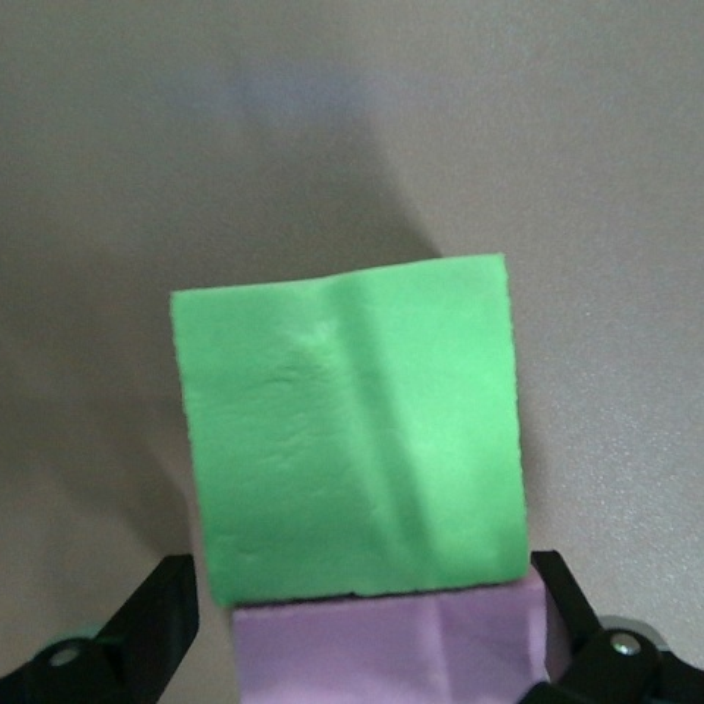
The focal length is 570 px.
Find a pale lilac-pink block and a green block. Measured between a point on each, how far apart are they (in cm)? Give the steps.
Pale lilac-pink block: pixel (468, 646), depth ≈ 11.2 cm
Green block: pixel (351, 396), depth ≈ 10.4 cm
Gap in the image plane ≈ 5.5 cm
Depth gap = 11.2 - 10.4 = 0.8 cm
Total distance = √(gap in the image plane² + depth gap²) = √(5.5² + 0.8²) = 5.6 cm
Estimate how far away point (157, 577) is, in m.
0.134
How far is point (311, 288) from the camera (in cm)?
10.3
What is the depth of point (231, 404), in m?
0.104
